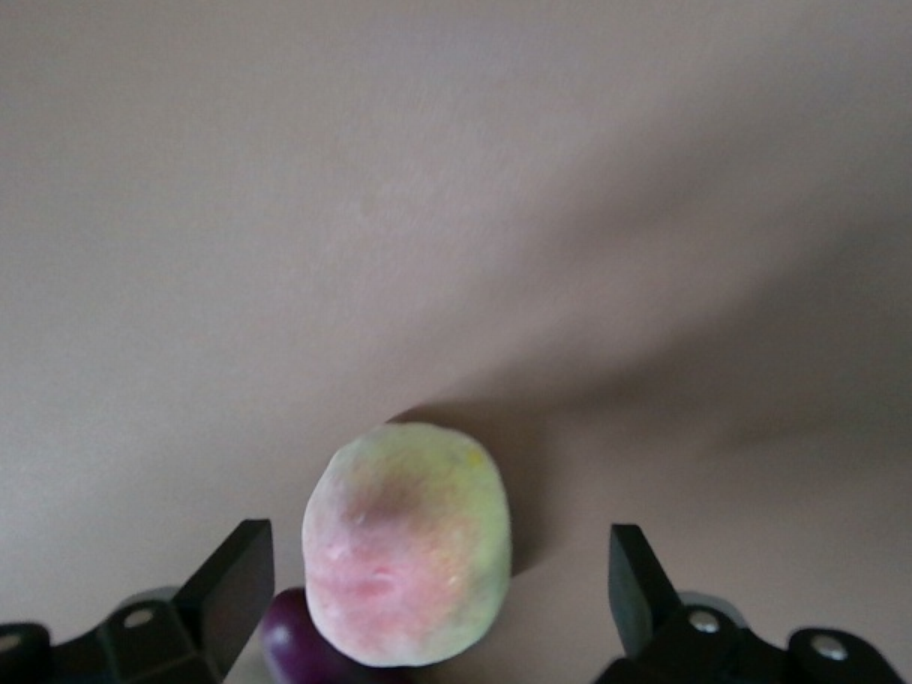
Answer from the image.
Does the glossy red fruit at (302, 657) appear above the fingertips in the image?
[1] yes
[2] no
2
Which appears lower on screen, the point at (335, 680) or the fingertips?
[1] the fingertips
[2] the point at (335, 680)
2
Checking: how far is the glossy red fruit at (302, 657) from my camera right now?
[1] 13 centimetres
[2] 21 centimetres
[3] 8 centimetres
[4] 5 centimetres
2
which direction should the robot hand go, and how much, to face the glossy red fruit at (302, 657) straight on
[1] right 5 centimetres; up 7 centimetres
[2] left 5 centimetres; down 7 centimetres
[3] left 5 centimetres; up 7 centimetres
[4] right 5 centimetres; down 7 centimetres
2
